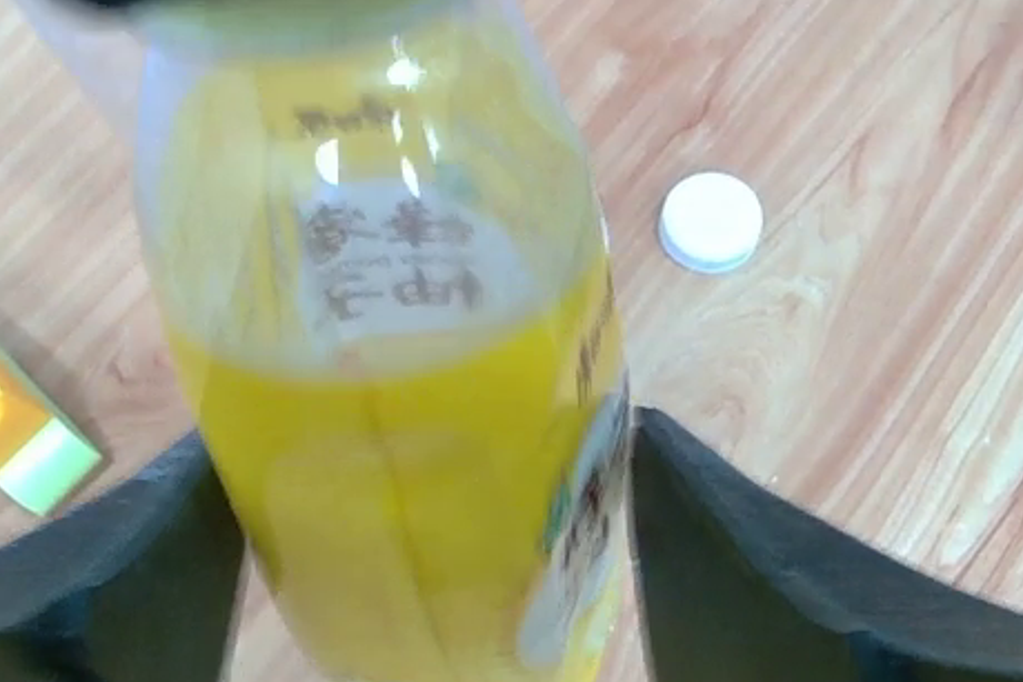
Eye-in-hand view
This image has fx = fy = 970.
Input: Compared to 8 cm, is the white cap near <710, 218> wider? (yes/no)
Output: No.
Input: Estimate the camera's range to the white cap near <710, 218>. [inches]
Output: Estimated at 15.1 in.
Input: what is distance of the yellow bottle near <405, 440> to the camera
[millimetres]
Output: Estimated at 90 mm.
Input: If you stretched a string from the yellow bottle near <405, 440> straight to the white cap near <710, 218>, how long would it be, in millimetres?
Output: approx 316 mm
